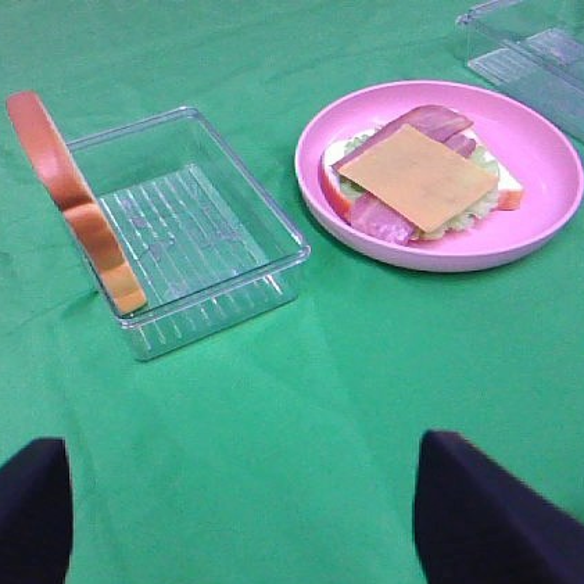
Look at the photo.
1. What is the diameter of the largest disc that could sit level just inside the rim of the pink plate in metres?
0.199
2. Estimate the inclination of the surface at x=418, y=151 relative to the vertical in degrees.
87
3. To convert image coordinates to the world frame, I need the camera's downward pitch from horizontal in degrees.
48
